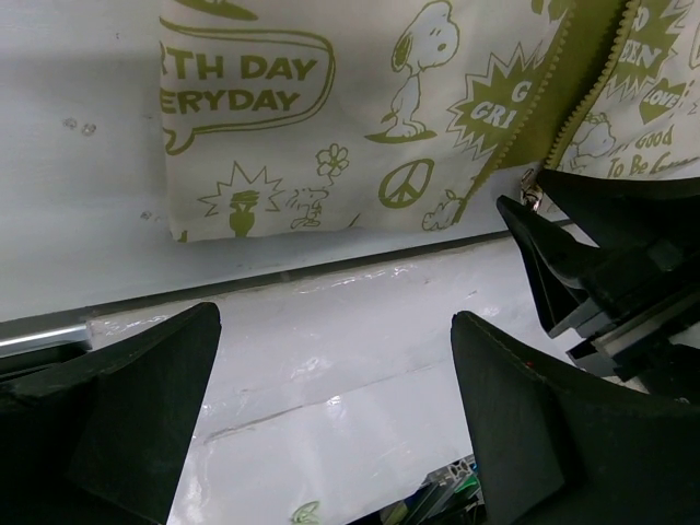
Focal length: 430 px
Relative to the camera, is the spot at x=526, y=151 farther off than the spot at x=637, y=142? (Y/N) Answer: N.
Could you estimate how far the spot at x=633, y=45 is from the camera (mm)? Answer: Roughly 207 millimeters.
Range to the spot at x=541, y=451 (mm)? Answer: Roughly 78 millimeters.
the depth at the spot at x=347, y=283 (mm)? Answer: Roughly 244 millimeters.
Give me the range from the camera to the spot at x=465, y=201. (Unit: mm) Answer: Roughly 241 millimeters.
